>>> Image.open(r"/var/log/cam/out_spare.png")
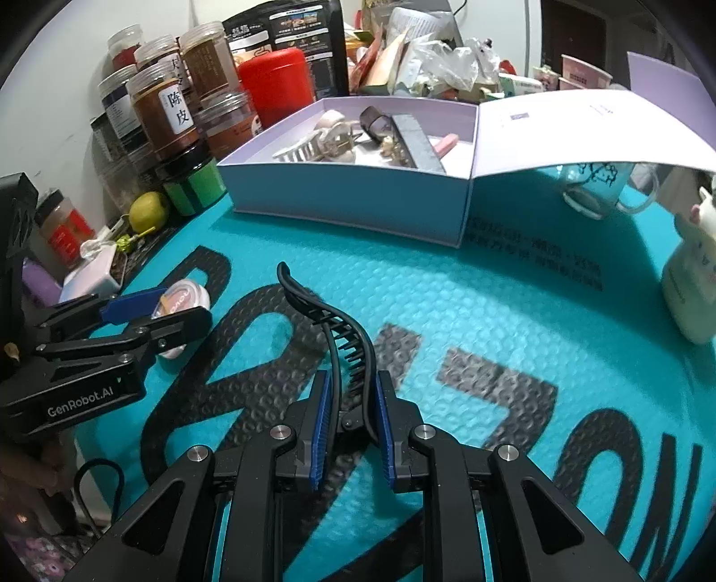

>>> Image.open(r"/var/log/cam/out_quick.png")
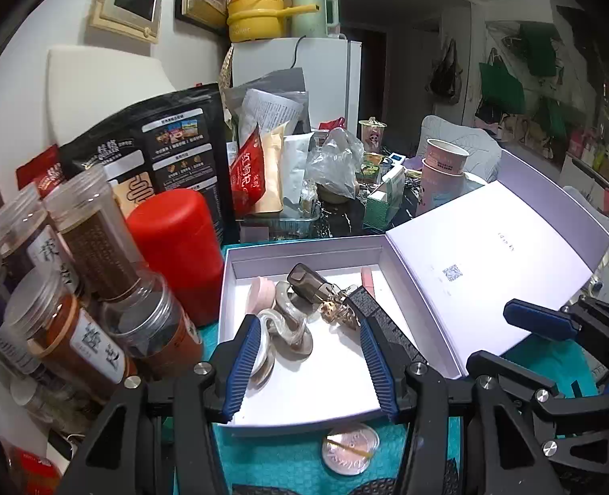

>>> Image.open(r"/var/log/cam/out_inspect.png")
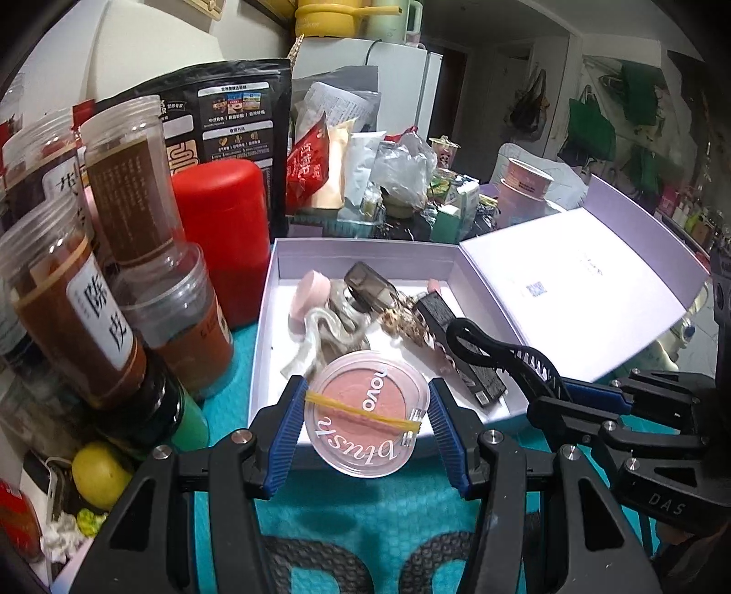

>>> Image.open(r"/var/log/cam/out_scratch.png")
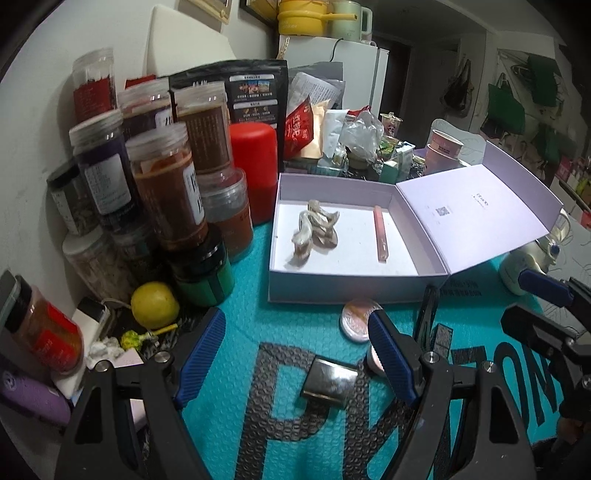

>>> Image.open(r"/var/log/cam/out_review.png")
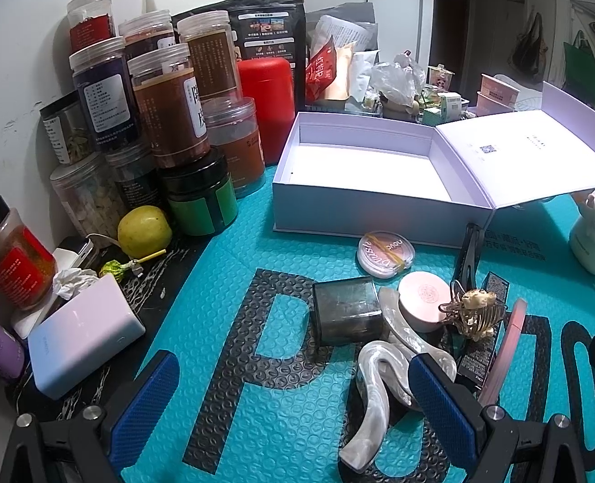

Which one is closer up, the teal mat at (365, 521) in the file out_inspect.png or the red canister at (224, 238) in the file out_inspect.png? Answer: teal mat
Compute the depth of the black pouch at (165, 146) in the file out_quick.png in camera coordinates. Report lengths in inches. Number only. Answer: 10.3
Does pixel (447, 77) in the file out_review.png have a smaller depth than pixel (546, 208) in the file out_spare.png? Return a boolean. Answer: false
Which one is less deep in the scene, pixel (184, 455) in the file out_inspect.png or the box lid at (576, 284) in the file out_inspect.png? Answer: pixel (184, 455) in the file out_inspect.png
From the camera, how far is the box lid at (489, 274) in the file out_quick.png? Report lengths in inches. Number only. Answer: 8.5
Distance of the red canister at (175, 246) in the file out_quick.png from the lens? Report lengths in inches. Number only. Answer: 8.4
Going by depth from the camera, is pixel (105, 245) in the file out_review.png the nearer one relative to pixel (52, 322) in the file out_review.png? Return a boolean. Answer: false
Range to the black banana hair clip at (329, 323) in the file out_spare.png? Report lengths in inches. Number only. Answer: 5.1
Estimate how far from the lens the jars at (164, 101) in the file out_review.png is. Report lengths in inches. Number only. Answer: 7.9
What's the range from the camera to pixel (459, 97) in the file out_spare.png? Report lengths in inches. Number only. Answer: 15.4
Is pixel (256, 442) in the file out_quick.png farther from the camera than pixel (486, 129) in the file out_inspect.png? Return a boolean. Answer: false
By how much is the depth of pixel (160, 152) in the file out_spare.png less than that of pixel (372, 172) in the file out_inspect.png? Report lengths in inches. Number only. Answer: 6.3
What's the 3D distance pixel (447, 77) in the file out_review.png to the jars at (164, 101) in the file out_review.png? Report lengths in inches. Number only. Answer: 34.9
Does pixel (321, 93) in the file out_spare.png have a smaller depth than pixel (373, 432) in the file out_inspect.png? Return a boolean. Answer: false
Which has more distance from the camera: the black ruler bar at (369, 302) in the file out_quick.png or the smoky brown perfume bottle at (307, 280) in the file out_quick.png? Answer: smoky brown perfume bottle
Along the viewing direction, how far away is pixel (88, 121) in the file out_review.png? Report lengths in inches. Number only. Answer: 7.8
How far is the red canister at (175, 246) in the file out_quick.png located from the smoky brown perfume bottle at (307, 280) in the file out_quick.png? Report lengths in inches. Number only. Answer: 6.1
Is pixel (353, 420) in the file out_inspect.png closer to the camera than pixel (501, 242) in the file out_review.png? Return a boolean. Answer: true
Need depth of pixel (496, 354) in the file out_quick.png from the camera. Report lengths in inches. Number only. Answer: 6.4
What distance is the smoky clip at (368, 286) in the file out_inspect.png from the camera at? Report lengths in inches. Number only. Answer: 10.9
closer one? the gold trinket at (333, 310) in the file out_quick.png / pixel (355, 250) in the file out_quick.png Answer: gold trinket at (333, 310) in the file out_quick.png
